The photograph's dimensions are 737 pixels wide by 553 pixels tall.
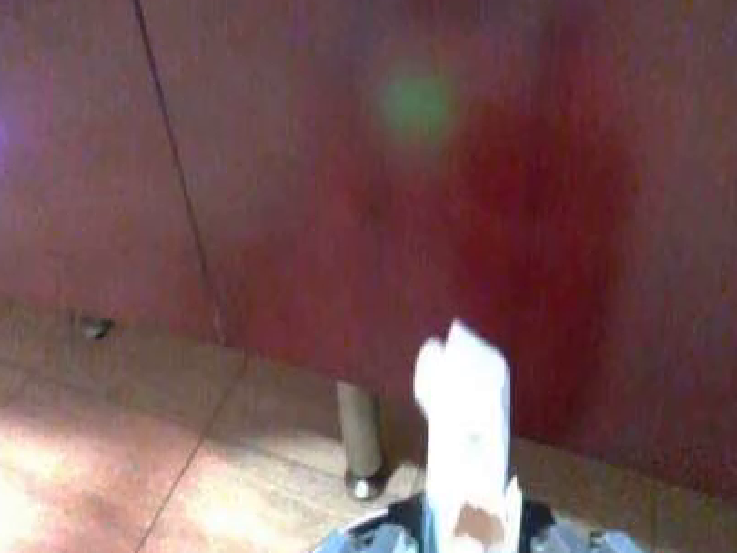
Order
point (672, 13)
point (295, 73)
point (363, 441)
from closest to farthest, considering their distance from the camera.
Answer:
point (672, 13), point (295, 73), point (363, 441)

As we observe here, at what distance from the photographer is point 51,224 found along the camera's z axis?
66.0 cm

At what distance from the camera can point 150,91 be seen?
20.58 inches

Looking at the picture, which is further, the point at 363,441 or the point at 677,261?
the point at 363,441

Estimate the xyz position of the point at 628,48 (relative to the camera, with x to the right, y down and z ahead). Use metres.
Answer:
(0.162, -0.106, 0.359)

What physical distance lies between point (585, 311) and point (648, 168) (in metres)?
0.104

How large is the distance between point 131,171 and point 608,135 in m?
0.421

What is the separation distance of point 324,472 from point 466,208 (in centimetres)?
41.7

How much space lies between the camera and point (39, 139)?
603 mm

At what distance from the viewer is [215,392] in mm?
879

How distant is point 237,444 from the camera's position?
0.816 meters

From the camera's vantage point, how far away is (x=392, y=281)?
1.697 ft

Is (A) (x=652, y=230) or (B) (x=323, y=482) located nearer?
(A) (x=652, y=230)

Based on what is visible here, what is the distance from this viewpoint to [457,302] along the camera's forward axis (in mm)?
501

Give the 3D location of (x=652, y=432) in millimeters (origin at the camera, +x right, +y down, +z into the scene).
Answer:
(245, 100, 482)

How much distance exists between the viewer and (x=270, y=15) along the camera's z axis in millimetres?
447

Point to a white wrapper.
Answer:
(463, 428)

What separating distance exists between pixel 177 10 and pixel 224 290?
20.6 centimetres
